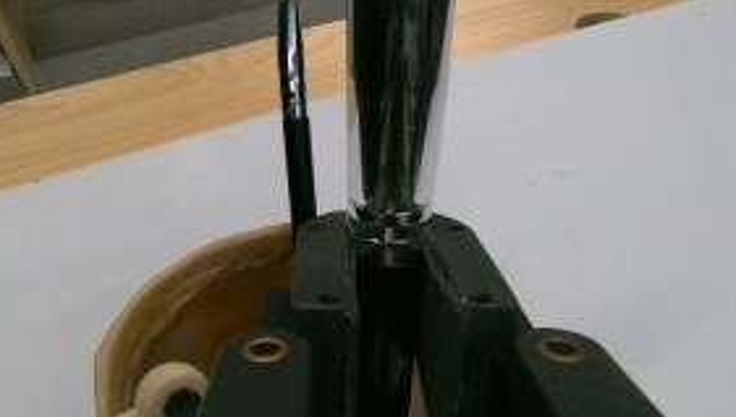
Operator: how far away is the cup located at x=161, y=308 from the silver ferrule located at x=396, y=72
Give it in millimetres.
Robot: 67 millimetres.
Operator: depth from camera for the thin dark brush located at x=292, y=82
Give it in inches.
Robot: 3.9 inches.
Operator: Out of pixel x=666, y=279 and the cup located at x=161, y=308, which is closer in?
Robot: The cup located at x=161, y=308.
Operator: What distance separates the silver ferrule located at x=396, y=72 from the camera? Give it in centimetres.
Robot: 8.5 centimetres.
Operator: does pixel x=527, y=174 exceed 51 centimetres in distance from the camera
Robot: Nope.
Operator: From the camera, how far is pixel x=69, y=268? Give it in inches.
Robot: 8.3 inches.
